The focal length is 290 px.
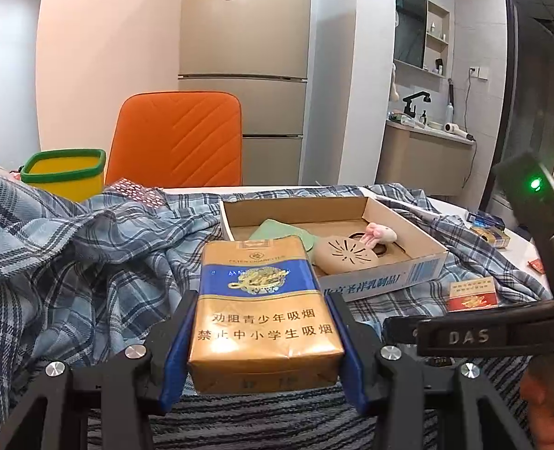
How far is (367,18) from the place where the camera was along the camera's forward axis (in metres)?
1.054

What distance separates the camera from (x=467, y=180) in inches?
71.50

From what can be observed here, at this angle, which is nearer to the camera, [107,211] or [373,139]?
[107,211]

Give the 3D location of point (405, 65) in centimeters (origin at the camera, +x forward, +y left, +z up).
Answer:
(163.5, -92.3, 111.6)

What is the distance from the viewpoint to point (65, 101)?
1.188 m

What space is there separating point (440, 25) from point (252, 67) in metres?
1.731

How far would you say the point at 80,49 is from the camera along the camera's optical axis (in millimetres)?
1076

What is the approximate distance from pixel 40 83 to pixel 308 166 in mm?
1775

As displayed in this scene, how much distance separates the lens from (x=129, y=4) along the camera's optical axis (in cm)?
104.5

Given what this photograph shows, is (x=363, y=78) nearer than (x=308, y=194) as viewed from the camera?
No

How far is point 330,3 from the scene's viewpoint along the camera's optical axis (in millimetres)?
1216

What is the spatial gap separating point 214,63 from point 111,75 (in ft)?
2.491

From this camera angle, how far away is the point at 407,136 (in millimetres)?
1377

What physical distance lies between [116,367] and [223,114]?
0.666 meters

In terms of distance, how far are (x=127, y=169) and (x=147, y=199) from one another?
33.9 centimetres

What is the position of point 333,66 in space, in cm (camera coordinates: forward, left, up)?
(132.5, -31.4, 84.0)

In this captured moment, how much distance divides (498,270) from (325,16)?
1601 millimetres

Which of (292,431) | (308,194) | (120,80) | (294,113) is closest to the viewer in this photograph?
(292,431)

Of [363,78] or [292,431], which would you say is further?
[363,78]

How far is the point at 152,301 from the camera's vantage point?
0.242 m

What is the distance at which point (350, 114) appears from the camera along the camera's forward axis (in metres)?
1.271

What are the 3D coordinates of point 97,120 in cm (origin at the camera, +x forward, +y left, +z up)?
(131.3, 101.9, 60.4)

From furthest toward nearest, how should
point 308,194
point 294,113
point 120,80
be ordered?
point 120,80, point 294,113, point 308,194
